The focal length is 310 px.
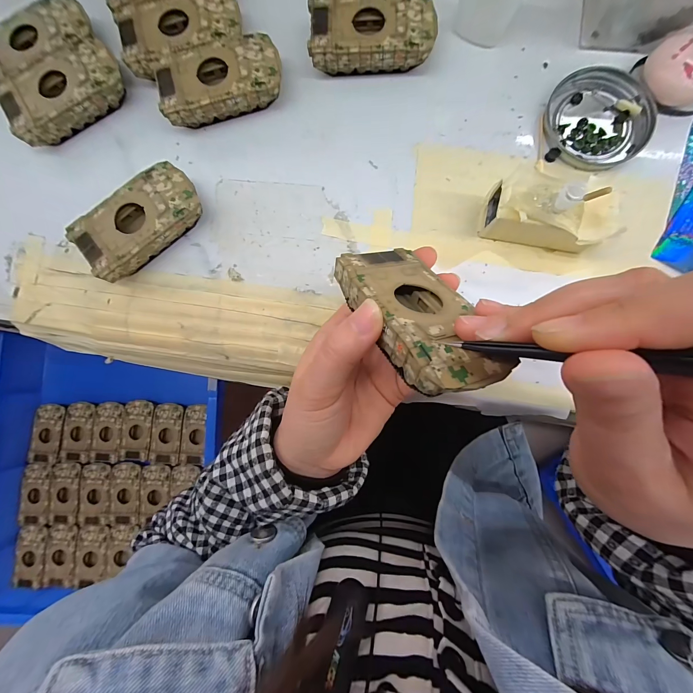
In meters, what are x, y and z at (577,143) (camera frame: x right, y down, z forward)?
(0.184, -0.161, 0.247)

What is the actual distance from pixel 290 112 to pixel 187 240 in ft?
0.45

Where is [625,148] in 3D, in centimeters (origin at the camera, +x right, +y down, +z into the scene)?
(22.2, -15.7, 24.7)

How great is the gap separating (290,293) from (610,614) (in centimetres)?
27.8

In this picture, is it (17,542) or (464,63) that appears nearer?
(464,63)

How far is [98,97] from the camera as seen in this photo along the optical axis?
25.2cm

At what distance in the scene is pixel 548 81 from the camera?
0.829ft

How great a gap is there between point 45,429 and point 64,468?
7.5cm

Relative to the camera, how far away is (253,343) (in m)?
0.24

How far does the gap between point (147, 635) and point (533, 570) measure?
223 millimetres

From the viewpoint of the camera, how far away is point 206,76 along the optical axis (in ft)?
0.83

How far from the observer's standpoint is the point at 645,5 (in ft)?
0.77

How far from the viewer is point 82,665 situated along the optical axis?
122 mm

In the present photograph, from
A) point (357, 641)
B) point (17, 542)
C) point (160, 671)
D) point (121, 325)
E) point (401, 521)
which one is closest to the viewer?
point (160, 671)

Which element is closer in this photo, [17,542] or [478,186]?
[478,186]

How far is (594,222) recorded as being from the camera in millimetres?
208

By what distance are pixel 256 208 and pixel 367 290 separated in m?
0.16

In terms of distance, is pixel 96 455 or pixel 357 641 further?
pixel 96 455

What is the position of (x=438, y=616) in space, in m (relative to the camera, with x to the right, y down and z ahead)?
(0.052, 0.151, 0.174)

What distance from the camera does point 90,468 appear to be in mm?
521

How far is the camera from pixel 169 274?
25.6 centimetres

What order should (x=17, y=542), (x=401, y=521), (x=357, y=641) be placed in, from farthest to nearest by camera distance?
1. (x=17, y=542)
2. (x=401, y=521)
3. (x=357, y=641)

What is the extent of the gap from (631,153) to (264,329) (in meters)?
0.32
